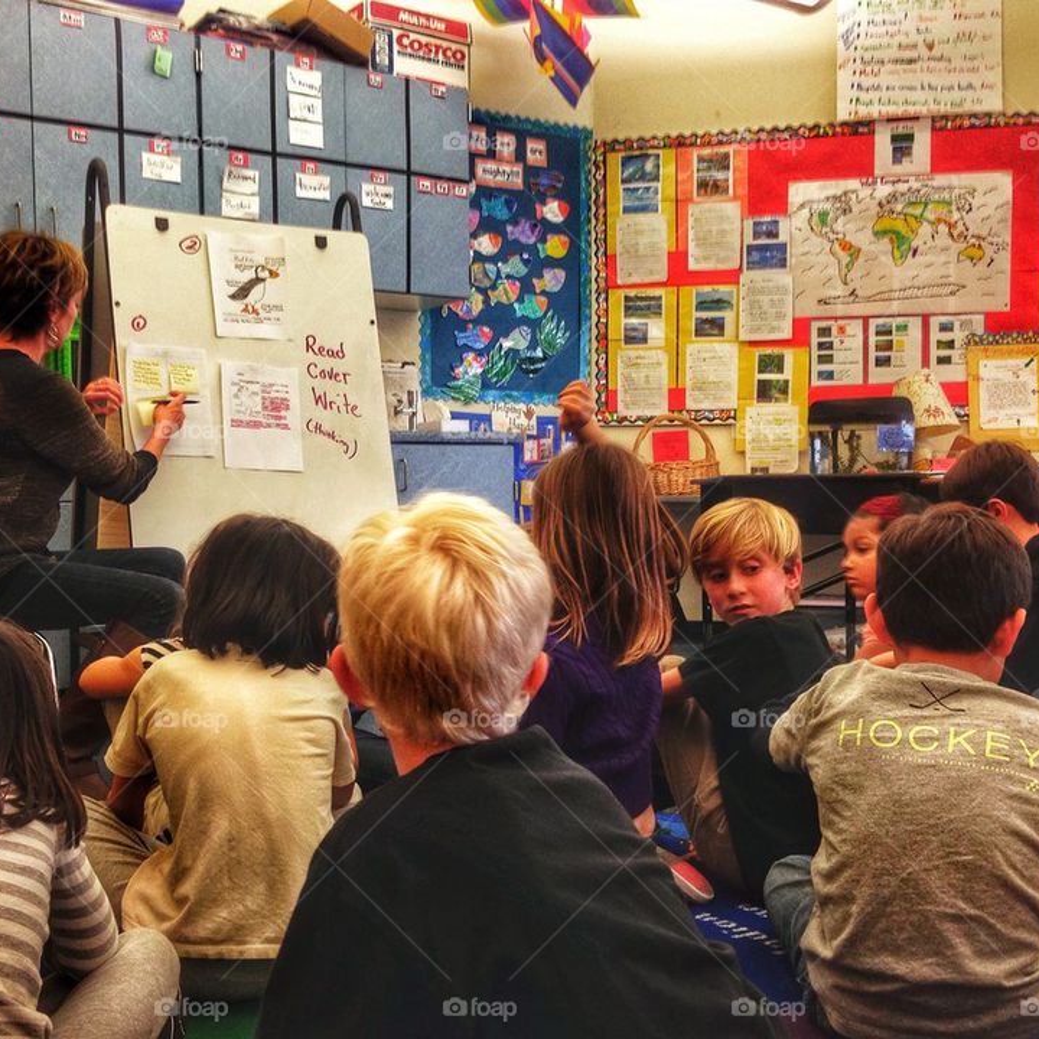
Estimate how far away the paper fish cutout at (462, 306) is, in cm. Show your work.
Edge pixels: (443, 315), (484, 298)
Real size ≈ 18.9 cm
Size in pixels = √((484 − 443)² + (315 − 298)²) = 44 px
Focal length ≈ 1230 px
Depth = focal length × real size ÷ size in pixels = 1230 × 18.9 ÷ 44 = 528.3 cm
